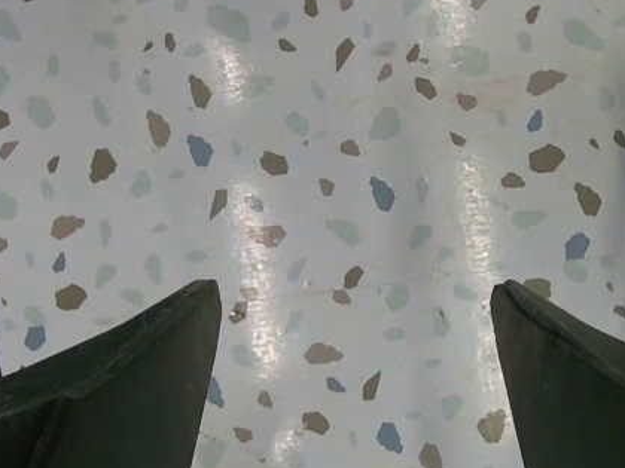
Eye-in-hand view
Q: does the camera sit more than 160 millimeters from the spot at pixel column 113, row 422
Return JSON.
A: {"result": false}
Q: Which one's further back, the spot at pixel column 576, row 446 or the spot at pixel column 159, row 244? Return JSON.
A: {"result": "spot at pixel column 159, row 244"}
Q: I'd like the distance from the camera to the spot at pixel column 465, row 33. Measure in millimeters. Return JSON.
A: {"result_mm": 301}
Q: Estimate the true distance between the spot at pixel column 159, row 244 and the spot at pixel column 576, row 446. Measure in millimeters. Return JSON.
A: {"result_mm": 277}
